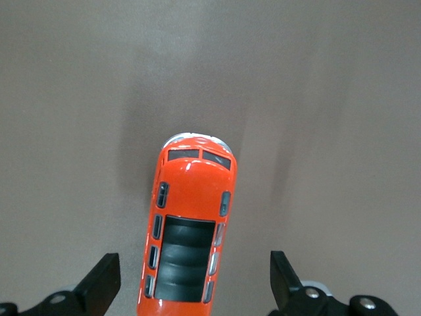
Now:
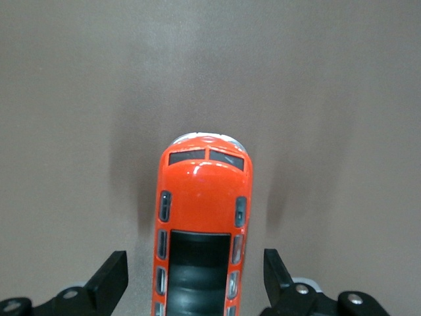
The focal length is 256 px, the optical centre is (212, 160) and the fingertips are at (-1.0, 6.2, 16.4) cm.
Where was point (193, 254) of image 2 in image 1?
[183, 235]
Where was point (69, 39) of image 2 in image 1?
[80, 36]
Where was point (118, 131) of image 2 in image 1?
[119, 125]
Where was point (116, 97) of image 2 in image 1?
[119, 94]
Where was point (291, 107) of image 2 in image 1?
[272, 118]
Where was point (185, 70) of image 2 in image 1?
[184, 76]
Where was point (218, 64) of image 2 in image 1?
[214, 74]
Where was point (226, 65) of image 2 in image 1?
[221, 76]
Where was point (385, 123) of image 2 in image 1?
[349, 138]
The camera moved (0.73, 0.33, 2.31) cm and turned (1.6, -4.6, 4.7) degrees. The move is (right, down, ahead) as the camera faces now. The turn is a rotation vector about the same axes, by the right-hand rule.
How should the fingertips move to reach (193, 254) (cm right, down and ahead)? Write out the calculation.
In image 1: (183, 235)
Lens distortion: small
Corrected for the turn = (183, 235) rotated by (-1.6, 4.6, -4.7) degrees = (210, 244)
Shift in x = 210 - 193 = 17 px
Pixels from centre = 210 - 212 = -2 px
Depth = (focal length * move right - pixels from centre * move ahead) / shift = (256 * 0.73 - (-2) * 2.31) / 17 = (186.88 - (-4.62)) / 17 = 191.5 / 17 = 11.3 cm
Right of the camera = (x - centre x) * depth / focal length = (193 - 212) * 11.3 / 256 = -0.8 cm
Down from the camera = (y - centre y) * depth / focal length = (254 - 160) * 11.3 / 256 = 4.1 cm
Offset = (right, down, depth) - fingertips = (-0.8, 4.1, 11.3) - (-1.0, 6.2, 16.4) = (0.2, -2.1, -5.1) cm
Is that point where the fingertips would close? no
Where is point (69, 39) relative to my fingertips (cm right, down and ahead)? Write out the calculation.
In image 1: (80, 36)
Lens distortion: small
Corrected for the turn = (80, 36) rotated by (-1.6, 4.6, -4.7) degrees = (98, 59)
Shift in x = 98 - 69 = 29 px
Pixels from centre = 98 - 212 = -114 px
Depth = (focal length * move right - pixels from centre * move ahead) / shift = (256 * 0.73 - (-114) * 2.31) / 29 = (186.88 - (-263.34)) / 29 = 450.22 / 29 = 15.5 cm
Right of the camera ~ -8.8 cm
Down from the camera ~ -7.5 cm
Offset = (right, down, depth) - fingertips = (-8.8, -7.5, 15.5) - (-1.0, 6.2, 16.4) = (-7.8, -13.7, -0.9) cm
Is that point where the fingertips would close? no
